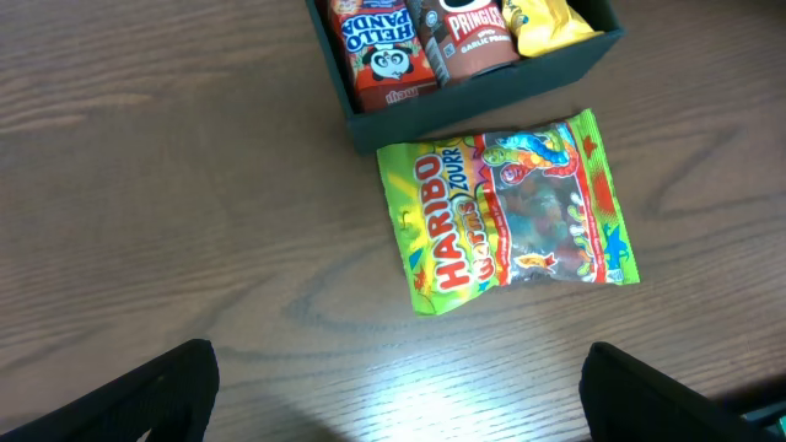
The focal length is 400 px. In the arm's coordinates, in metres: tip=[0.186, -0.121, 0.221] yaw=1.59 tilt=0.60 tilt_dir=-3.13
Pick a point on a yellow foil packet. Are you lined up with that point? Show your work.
Yellow foil packet: at (547, 26)
Where the gripper would land if it went straight down: (394, 302)
Offset right in the image: about 0.104 m
Offset up in the image: about 0.193 m
Image right, in the arm's axes = (cos(yaw), sin(yaw)) = (cos(1.59), sin(1.59)) = (-0.019, 1.000)
Image up, in the arm's axes = (-sin(yaw), cos(yaw)) = (-1.000, -0.019)
Move = offset right * image right + offset up * image up = 0.104 * (-0.019, 1.000) + 0.193 * (-1.000, -0.019) = (-0.195, 0.100) m
Target = tip + move = (0.186, -0.121) + (-0.195, 0.100) = (-0.009, -0.021) m
Length of the move = sqrt((-0.195)^2 + 0.100^2) = 0.219 m
Lined up (within 0.02 m)? 0.219 >= 0.02, so no
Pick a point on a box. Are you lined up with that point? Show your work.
Box: at (399, 123)
Where the gripper would land if it went straight down: (394, 302)
Offset right in the image: about 0.003 m
Offset up in the image: about 0.133 m
Image right, in the arm's axes = (cos(yaw), sin(yaw)) = (cos(1.59), sin(1.59)) = (-0.019, 1.000)
Image up, in the arm's axes = (-sin(yaw), cos(yaw)) = (-1.000, -0.019)
Move = offset right * image right + offset up * image up = 0.003 * (-0.019, 1.000) + 0.133 * (-1.000, -0.019) = (-0.133, 0.000) m
Target = tip + move = (0.186, -0.121) + (-0.133, 0.000) = (0.053, -0.121) m
Length of the move = sqrt((-0.133)^2 + 0.000^2) = 0.133 m
Lined up (within 0.02 m)? 0.133 >= 0.02, so no
